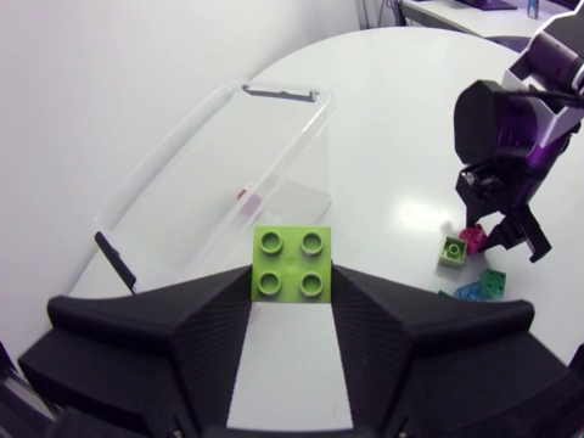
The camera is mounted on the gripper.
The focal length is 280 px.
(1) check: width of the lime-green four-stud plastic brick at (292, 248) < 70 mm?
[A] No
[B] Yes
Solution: B
